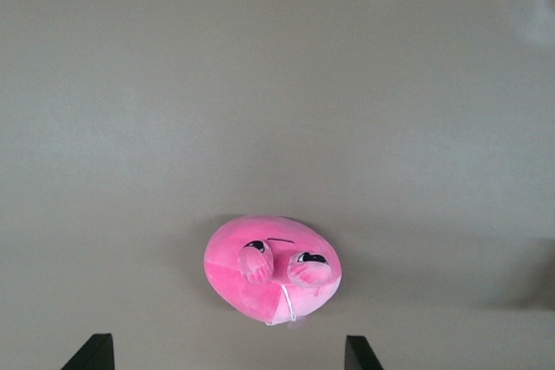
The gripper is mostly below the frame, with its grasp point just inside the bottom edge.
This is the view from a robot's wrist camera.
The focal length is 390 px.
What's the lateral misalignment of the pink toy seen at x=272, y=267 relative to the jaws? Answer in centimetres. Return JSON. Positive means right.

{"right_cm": 3}

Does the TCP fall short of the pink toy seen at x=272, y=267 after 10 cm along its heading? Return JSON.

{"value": true}

